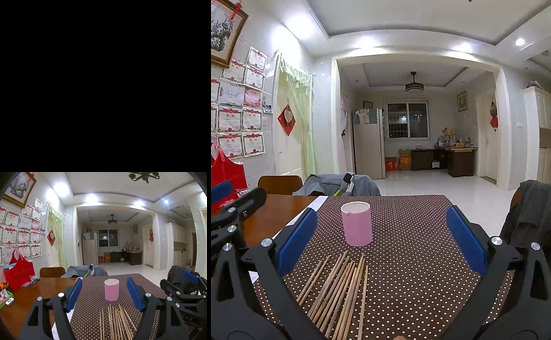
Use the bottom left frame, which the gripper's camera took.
the cup seen at (111, 290) physical width (mm) = 79
depth of the cup seen at (111, 290) (mm) = 390
